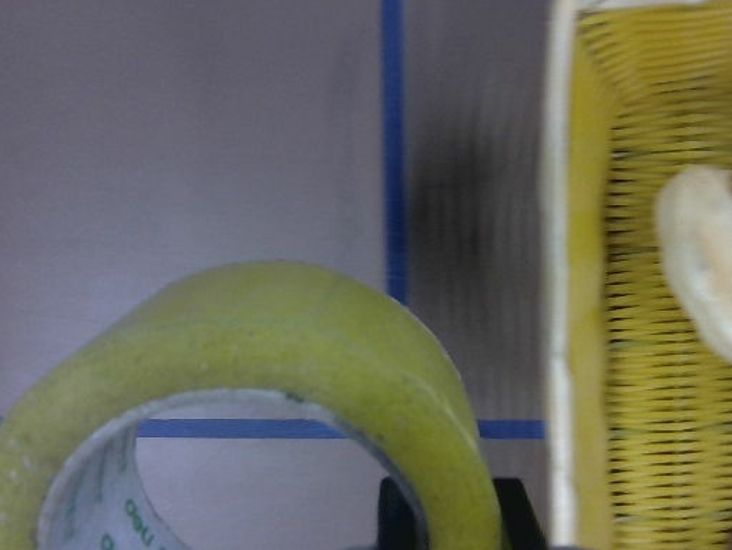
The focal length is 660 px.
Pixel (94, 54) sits 308mm from the camera.
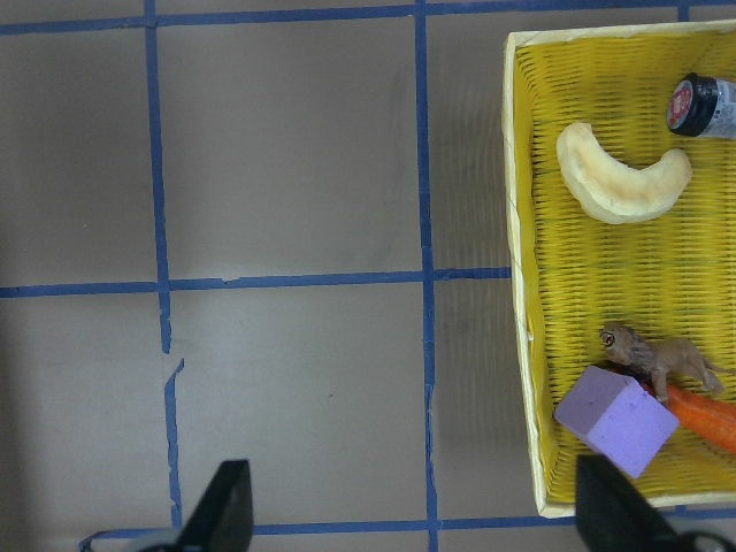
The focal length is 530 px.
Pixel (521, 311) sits 419mm from the camera.
